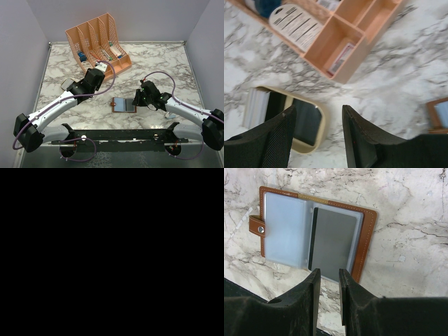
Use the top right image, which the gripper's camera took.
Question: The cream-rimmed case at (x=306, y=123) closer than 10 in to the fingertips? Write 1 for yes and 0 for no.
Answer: 1

